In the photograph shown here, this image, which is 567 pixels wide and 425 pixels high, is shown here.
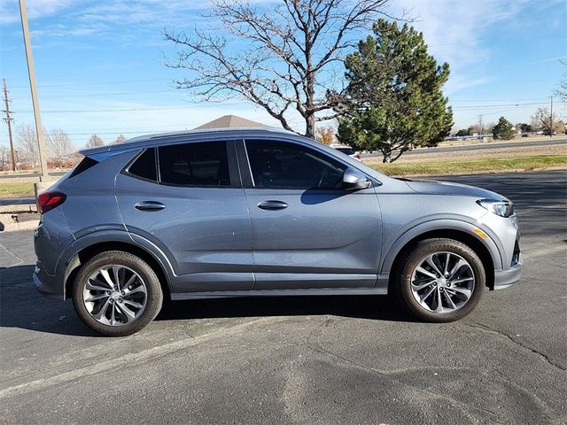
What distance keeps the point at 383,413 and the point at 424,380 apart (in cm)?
53

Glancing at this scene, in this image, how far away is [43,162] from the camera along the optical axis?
1277 centimetres

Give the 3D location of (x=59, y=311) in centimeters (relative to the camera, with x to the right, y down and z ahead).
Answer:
(-241, 106, 493)

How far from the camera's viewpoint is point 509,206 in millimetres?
4215

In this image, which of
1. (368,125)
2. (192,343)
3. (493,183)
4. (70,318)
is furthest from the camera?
(368,125)

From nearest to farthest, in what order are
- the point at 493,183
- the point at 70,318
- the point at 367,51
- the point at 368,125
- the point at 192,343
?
the point at 192,343 → the point at 70,318 → the point at 493,183 → the point at 367,51 → the point at 368,125

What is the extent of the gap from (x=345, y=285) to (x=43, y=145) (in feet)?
37.9

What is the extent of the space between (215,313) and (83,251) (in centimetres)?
140

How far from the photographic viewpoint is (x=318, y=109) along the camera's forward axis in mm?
16828

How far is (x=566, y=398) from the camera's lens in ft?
9.31

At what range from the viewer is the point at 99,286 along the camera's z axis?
4.08m

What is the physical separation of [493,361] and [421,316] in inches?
32.3

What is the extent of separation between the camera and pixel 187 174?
13.6 ft

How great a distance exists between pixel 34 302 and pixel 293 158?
3513mm

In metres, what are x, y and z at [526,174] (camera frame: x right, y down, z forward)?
(9.54, -1.48, 17.97)

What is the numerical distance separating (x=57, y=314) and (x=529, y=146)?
54931 mm

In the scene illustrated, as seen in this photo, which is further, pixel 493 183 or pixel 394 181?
pixel 493 183

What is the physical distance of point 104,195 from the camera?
404cm

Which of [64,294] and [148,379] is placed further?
[64,294]

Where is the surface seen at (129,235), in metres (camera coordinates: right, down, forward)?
(-1.33, 0.20, 3.97)

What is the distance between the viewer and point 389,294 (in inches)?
170

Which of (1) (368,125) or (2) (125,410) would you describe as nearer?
(2) (125,410)

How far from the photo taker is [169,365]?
354 cm
